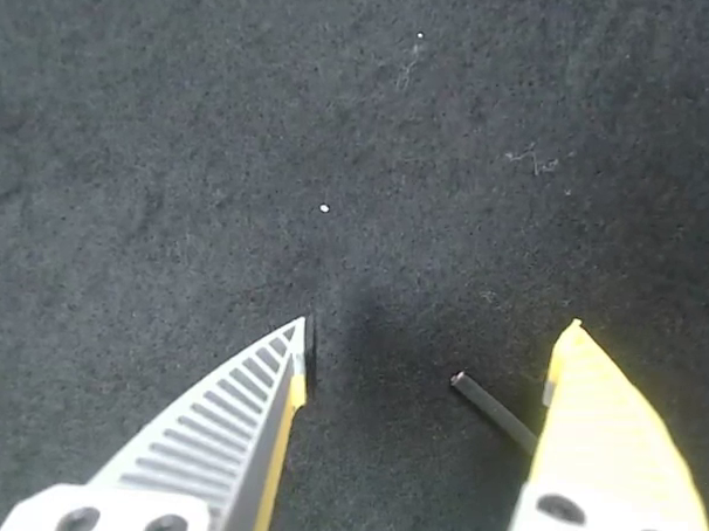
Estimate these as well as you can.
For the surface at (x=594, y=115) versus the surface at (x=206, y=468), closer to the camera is the surface at (x=206, y=468).
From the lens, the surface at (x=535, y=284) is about 0.145 metres away.
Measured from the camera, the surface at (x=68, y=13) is 0.135 metres away.
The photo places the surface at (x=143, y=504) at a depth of 0.071 metres.
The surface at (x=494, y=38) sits 0.139 metres from the camera.
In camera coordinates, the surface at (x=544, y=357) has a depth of 0.147 metres.
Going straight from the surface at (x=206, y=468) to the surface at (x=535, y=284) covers 0.099 metres.
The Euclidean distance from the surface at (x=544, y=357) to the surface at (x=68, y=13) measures 0.155 metres.
